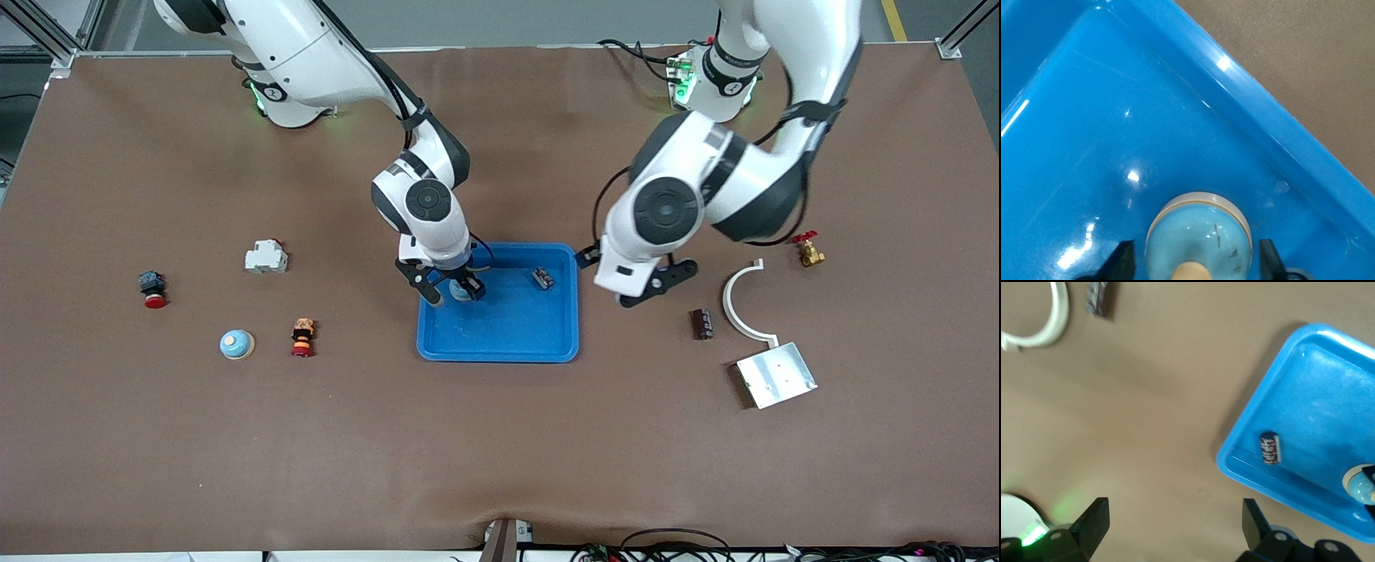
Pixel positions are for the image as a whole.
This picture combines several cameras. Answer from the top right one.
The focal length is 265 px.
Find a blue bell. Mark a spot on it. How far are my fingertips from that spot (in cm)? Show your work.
Where the fingertips would meet: pixel (1196, 248), depth ≈ 16.4 cm
Blue bell: pixel (1199, 251), depth ≈ 13.5 cm
Forward = object depth - fingertip depth = 13.5 - 16.4 = -2.9 cm
Right of the fingertips ≈ 0.4 cm
Down from the fingertips ≈ -1.0 cm
Total distance = sqrt(forward^2 + right^2 + down^2) = sqrt((-2.9)^2 + 0.4^2 + (-1.0)^2) = 3.1 cm
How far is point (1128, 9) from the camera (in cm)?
13.5
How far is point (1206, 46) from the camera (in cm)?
12.7
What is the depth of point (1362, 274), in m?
0.151
